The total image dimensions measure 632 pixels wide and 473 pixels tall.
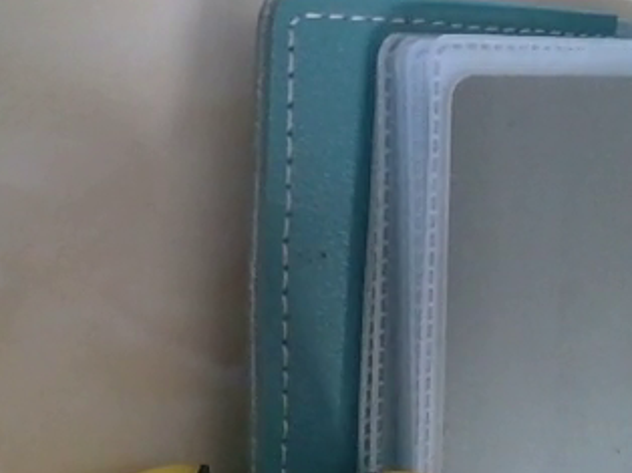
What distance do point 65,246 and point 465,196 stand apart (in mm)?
46

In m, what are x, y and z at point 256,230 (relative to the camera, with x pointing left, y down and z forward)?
(0.007, -0.001, 0.087)

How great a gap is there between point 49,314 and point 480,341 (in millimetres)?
51

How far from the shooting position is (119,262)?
0.089 m

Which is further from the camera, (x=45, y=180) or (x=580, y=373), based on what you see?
(x=580, y=373)

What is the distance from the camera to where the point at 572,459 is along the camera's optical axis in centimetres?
10.9

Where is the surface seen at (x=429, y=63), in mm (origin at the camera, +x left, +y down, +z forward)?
(-12, -19, 87)

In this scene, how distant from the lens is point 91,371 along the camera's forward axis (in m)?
0.090

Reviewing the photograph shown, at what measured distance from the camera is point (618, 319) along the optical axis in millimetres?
108

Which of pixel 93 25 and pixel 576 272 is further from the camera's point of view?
pixel 576 272

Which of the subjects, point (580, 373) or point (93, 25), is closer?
point (93, 25)

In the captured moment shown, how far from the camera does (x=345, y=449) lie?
3.67 inches

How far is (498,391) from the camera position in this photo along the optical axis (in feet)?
0.332

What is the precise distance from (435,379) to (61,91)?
54 millimetres

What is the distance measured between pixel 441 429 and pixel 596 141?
4.1 cm

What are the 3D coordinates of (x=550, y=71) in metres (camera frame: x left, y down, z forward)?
(-0.028, -0.020, 0.095)

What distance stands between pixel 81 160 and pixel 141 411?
0.031 m

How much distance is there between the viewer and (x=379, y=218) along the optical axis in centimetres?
9.0

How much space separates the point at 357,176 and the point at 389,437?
31mm

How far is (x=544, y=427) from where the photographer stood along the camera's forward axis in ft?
0.346

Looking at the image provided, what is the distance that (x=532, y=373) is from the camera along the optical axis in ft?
0.339
